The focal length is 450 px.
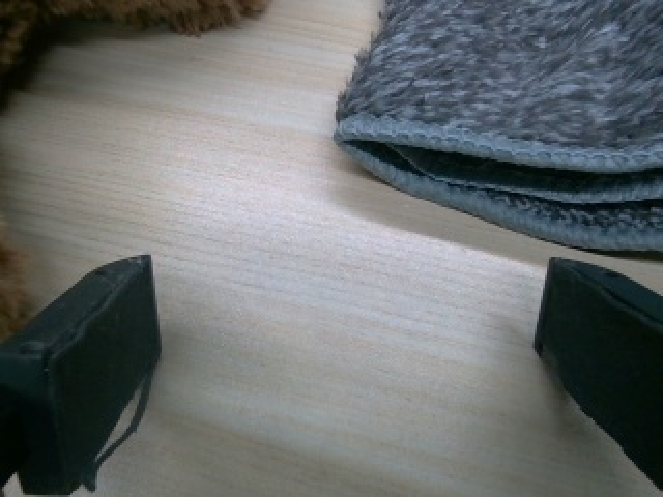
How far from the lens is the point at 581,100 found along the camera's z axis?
4.18 inches

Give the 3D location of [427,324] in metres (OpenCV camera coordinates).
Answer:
(0.022, 0.017, 0.106)

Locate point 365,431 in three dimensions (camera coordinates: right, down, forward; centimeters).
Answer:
(0.7, 3.8, 9.4)

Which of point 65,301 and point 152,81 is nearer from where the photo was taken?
point 65,301

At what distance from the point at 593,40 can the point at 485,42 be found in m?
0.03

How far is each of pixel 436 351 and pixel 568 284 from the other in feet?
0.11

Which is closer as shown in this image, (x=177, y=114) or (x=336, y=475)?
(x=336, y=475)

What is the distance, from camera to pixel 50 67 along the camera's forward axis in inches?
5.47

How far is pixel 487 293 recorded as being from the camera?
0.11m

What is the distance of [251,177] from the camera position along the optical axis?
12.2 centimetres

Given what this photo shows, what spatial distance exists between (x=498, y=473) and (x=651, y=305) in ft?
0.15

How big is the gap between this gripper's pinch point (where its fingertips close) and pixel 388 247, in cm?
1.4

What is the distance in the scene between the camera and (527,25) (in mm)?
132

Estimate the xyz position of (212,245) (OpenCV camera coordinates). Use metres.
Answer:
(-0.030, -0.001, 0.112)

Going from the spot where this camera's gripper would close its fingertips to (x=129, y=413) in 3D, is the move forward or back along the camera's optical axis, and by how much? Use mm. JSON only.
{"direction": "back", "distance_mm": 19}

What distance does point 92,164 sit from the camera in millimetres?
122

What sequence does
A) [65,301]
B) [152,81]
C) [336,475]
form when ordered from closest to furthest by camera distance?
[65,301]
[336,475]
[152,81]

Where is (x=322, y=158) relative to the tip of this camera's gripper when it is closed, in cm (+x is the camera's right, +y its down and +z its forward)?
(-0.5, -3.2, 1.3)

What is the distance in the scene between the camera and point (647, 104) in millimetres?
101

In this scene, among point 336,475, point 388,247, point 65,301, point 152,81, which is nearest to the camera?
point 65,301

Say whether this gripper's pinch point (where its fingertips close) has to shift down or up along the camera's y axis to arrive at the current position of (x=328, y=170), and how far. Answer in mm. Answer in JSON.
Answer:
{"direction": "up", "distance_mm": 28}

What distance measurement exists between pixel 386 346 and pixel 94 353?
0.06 metres

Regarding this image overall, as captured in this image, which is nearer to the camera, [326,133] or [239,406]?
[239,406]

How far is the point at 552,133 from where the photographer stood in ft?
0.33

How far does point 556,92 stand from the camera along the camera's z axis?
10.8 cm

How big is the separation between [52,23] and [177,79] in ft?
0.18
